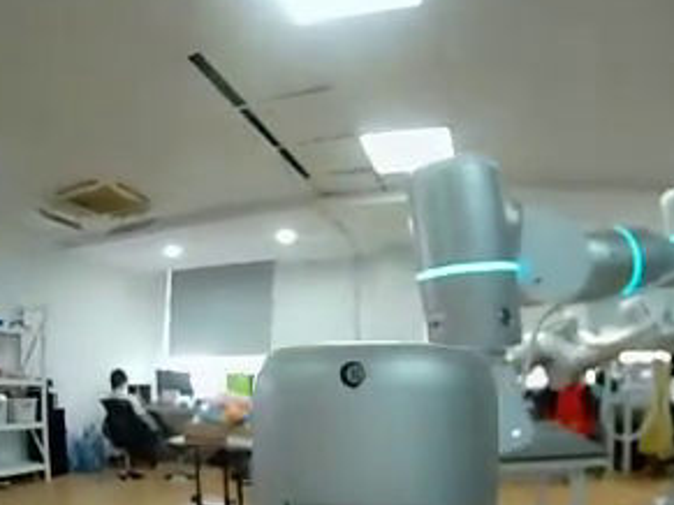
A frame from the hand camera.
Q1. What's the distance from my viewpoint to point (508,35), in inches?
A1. 87.7 inches

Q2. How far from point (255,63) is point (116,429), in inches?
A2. 156.2 inches

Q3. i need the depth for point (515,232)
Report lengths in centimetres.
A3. 45.7 centimetres

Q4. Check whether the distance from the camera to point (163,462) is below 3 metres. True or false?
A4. false

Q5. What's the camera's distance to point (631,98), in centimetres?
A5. 256.1 centimetres

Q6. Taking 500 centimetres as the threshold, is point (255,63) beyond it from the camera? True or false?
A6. false

